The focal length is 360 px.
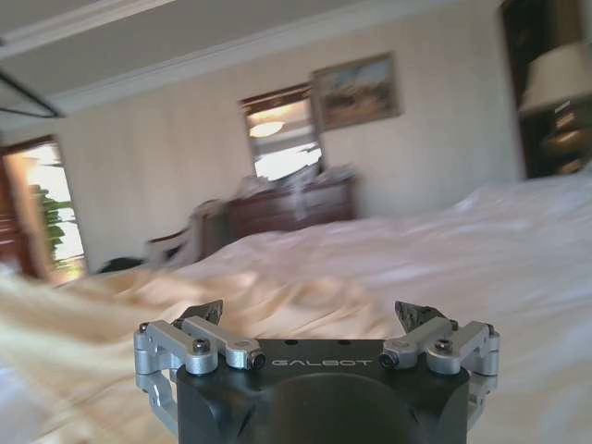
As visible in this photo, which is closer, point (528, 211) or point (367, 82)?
point (528, 211)

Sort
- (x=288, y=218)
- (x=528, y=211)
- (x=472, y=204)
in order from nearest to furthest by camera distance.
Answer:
(x=528, y=211) < (x=472, y=204) < (x=288, y=218)

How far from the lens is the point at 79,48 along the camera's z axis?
10.662ft

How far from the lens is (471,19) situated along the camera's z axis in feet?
10.964

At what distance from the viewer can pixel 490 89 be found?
132.54 inches

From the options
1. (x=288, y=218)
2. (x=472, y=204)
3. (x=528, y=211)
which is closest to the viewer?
(x=528, y=211)

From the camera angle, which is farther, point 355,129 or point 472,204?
point 355,129

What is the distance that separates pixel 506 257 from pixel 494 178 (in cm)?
326.4

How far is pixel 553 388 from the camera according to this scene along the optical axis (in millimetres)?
269

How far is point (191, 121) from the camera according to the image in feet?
13.020

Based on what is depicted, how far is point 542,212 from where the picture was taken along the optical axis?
80.8 cm

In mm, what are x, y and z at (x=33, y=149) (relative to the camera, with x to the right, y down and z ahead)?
(-3189, -929, 4428)

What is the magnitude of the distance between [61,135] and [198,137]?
5.831 ft

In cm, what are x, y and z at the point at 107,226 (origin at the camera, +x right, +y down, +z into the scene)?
(-219.7, 2.0, 429.7)

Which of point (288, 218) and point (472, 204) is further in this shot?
point (288, 218)

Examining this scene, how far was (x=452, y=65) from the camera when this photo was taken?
11.192 ft

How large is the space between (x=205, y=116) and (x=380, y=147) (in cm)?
189.4

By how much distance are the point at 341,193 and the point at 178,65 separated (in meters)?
2.327

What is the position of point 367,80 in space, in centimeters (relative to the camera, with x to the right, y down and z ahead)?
(74.9, -142.0, 356.4)

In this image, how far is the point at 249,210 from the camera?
11.252 feet

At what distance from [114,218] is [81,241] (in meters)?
0.561

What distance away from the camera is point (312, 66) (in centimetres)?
366.2

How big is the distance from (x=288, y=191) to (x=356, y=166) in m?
0.816
